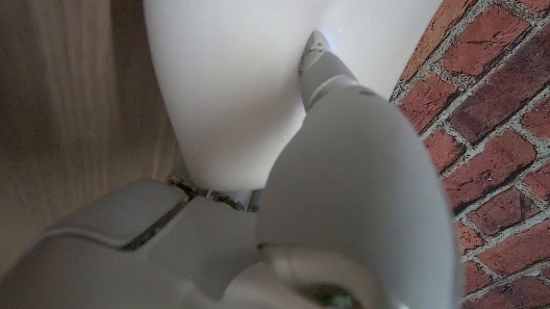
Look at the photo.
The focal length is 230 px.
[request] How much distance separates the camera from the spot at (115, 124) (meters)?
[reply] Roughly 0.146 meters from the viewpoint.
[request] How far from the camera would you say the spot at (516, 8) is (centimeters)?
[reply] About 28.9 centimeters from the camera.
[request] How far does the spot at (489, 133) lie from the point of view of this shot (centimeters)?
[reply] Maybe 34.5 centimeters.
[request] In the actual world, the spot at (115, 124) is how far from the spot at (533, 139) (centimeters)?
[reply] roughly 50.1 centimeters
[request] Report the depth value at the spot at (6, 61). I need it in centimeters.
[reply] Maybe 9.1 centimeters.
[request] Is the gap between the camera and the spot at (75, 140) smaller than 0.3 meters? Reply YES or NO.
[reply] YES.
